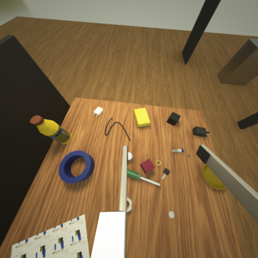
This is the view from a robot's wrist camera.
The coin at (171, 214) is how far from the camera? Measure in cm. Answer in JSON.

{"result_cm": 32.2}

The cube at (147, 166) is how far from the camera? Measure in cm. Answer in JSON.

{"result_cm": 35.4}

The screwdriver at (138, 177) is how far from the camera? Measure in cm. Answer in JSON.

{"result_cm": 35.1}

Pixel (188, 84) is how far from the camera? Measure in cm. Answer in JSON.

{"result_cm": 196.0}

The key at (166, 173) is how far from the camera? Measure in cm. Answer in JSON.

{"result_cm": 37.7}

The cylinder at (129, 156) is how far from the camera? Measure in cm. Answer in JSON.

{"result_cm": 37.8}

